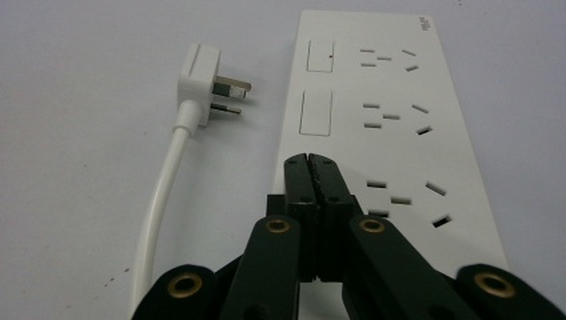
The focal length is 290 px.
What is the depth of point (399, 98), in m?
0.144
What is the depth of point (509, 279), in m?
0.055
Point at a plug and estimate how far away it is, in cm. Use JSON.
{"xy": [200, 83], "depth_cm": 14.0}
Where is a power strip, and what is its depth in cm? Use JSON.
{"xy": [374, 114], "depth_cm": 13.8}
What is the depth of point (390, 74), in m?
0.153
